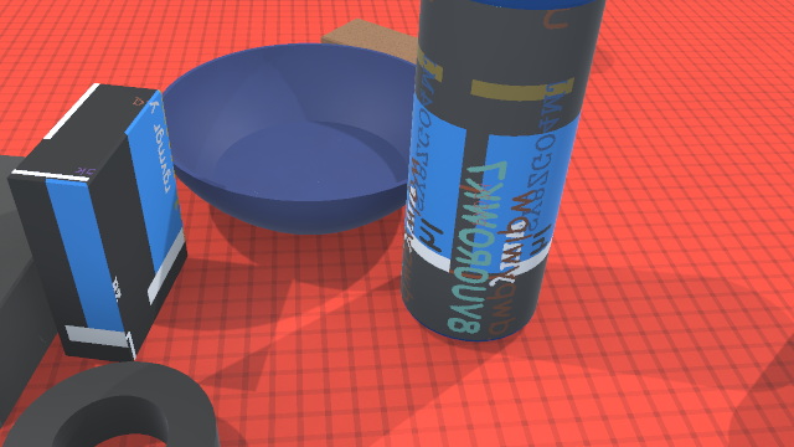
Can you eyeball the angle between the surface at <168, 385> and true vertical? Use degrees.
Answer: 90
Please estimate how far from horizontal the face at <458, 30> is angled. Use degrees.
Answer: 90
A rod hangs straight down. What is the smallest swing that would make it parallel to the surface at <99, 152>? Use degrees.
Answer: 89
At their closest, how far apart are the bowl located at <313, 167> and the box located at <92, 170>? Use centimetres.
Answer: 0.4
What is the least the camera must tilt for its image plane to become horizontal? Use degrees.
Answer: 52
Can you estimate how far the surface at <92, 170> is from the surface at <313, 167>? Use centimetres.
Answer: 13.7
